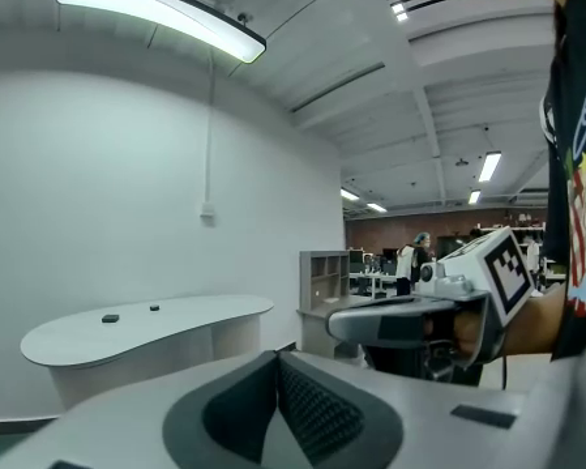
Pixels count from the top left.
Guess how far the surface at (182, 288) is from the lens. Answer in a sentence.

It's about 1.15 meters away.

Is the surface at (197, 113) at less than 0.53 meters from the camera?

Nope.

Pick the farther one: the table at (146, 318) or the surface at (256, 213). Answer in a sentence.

I'd go with the surface at (256, 213).

